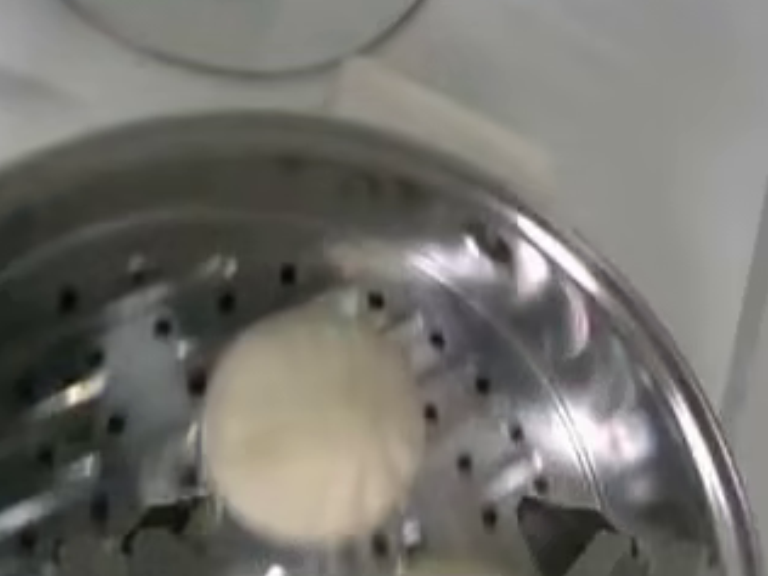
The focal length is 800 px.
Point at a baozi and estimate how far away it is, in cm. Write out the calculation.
Pixel: (305, 433)
Edges: (202, 421), (424, 421)
Apparent size = 424 - 202 = 222 px
True size ≈ 7.4 cm
Depth = focal length × true size / apparent size = 800 × 7.4 / 222 = 26.7 cm
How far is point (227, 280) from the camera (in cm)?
28.7
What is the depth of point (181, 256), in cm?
28.5
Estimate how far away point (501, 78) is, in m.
0.503
